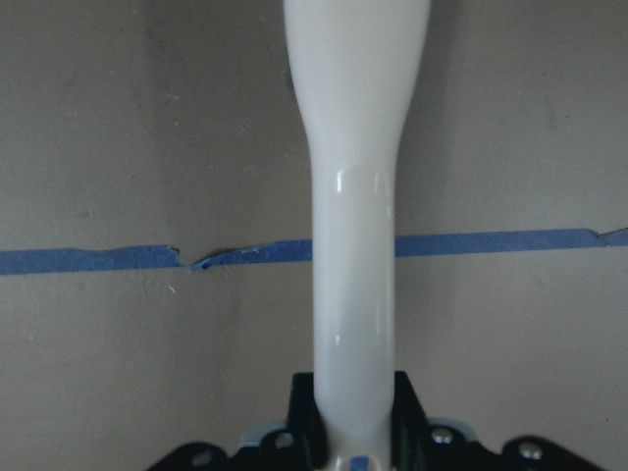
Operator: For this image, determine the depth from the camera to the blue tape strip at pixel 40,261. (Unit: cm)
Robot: 17.5
